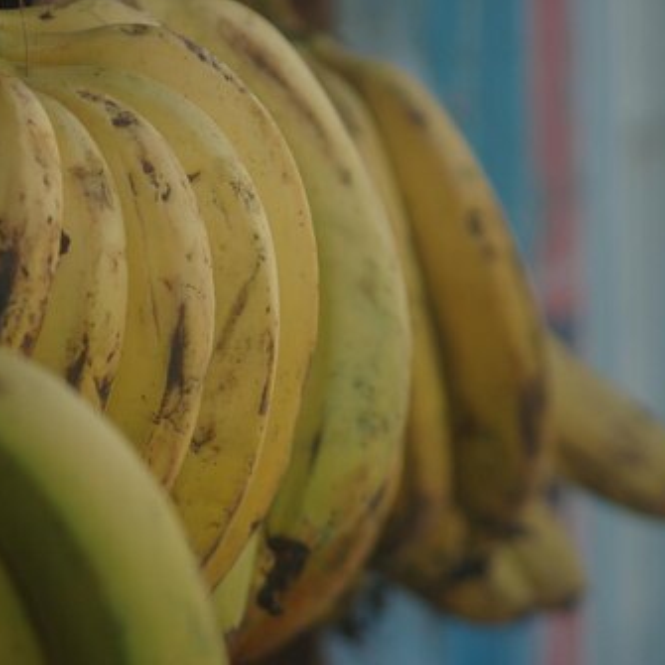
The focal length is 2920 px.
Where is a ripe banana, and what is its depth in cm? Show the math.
Position in the image: (346, 302)
Edges: (268, 22), (328, 606)
Size in pixels = √((328 - 268)² + (606 - 22)²) = 587 px
True size ≈ 15.2 cm
Distance from the camera = focal length × true size / size in pixels = 2920 × 15.2 / 587 = 75.6 cm
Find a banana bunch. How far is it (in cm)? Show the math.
Position in the image: (487, 378)
Edges: (384, 64), (562, 604)
Size in pixels = √((562 - 384)² + (604 - 64)²) = 569 px
True size ≈ 17.1 cm
Distance from the camera = focal length × true size / size in pixels = 2920 × 17.1 / 569 = 87.8 cm
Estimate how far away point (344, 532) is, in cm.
75.1
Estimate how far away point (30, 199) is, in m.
0.623
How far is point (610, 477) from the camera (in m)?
0.982
